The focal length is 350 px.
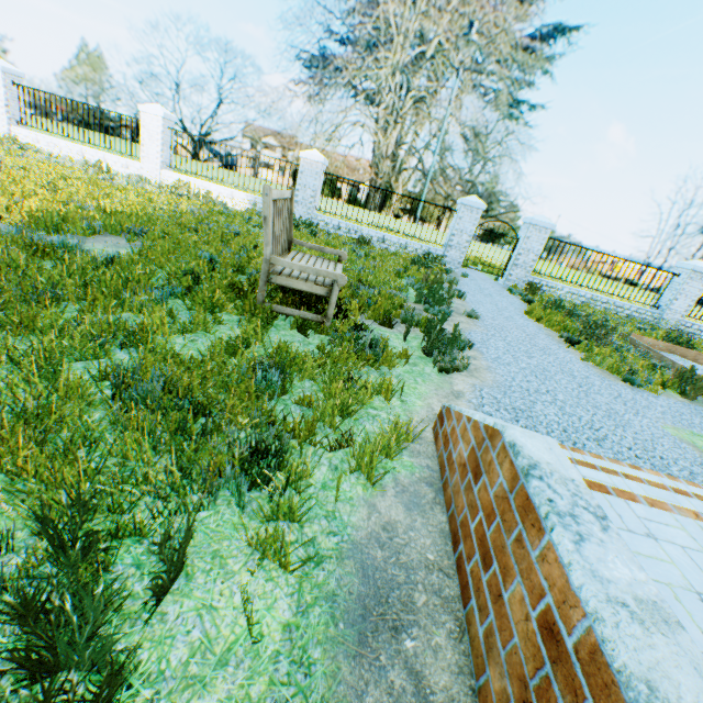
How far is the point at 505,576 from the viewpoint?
1.36 metres

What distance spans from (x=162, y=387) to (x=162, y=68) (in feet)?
212

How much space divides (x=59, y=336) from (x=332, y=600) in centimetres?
267

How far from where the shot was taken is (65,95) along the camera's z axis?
4494 cm

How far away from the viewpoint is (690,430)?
176 inches

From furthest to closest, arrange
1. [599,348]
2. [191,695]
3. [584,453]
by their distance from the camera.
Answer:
[599,348], [584,453], [191,695]

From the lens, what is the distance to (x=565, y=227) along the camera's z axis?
5922 centimetres

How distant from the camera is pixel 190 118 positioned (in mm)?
51844

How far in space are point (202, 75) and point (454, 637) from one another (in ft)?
218

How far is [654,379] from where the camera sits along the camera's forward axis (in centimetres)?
564

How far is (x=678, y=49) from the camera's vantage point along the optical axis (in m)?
45.2

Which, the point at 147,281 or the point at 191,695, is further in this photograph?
the point at 147,281

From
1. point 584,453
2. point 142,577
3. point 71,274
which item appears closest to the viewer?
point 142,577

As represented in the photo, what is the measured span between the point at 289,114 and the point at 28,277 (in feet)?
209

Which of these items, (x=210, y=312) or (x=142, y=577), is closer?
(x=142, y=577)

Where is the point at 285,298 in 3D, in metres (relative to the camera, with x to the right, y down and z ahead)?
(-0.85, -0.68, 4.47)

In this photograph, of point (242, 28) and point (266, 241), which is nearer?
point (266, 241)

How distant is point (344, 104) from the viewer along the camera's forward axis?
5556cm

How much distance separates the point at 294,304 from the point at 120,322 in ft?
7.01

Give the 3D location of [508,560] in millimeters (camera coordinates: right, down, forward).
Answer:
(611, 817, 1373)

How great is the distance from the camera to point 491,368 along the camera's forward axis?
14.9 feet

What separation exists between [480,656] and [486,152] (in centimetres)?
6957

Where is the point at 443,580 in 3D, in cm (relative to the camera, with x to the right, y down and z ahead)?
(45, 112, 173)
